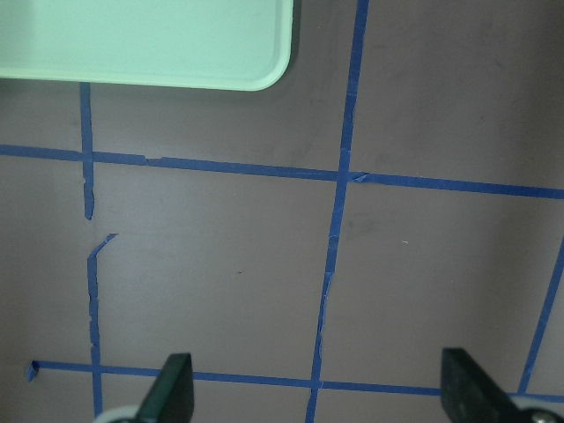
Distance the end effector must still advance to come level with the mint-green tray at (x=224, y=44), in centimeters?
Along the gripper's pointing direction, the mint-green tray lies ahead of the fingertips by 21.9 cm.
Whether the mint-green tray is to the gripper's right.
No
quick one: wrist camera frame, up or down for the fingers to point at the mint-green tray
In the wrist camera image, pointing straight at the mint-green tray requires the gripper to move up.
